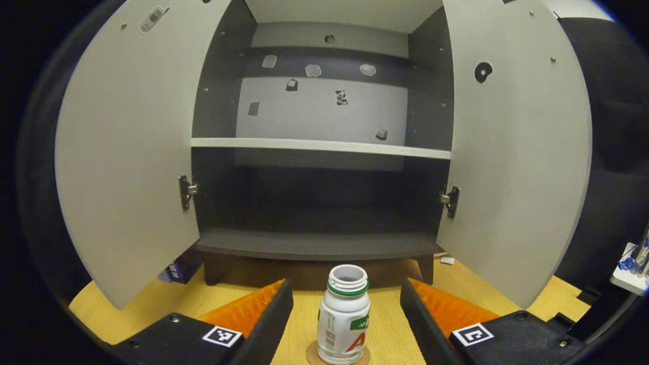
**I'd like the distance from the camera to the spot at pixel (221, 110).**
approximately 0.455 meters

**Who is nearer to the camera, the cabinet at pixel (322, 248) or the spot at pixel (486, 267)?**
the spot at pixel (486, 267)

